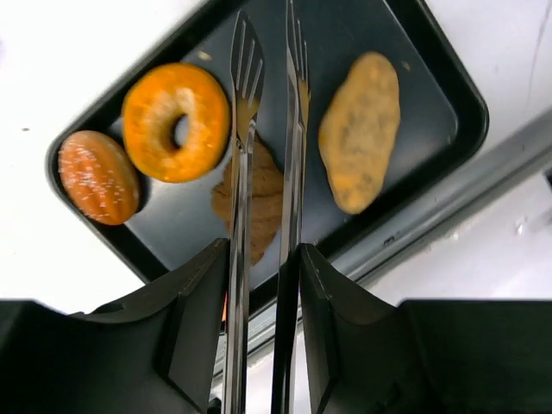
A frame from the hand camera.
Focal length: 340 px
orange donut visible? yes
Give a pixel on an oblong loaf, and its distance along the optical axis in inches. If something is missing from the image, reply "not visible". 360,129, 11 inches
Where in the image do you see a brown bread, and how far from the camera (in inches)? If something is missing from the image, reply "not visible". 266,200, 11 inches
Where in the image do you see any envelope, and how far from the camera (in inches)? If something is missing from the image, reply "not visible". not visible
